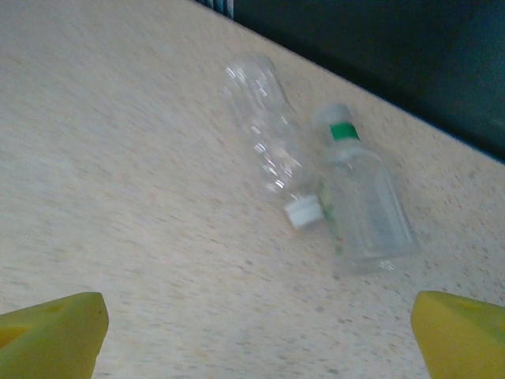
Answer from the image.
Which way do you tap the green-banded bottle at x=363, y=209, right or left in this view, to close the gap between it and the white-capped bottle at x=264, y=134?
A) left
B) right
Answer: A
Seen from the camera, does reaching the white-capped bottle at x=264, y=134 from its left put the hand between the green-banded bottle at x=363, y=209 and the white-capped bottle at x=264, y=134?
A) yes
B) no
Answer: B
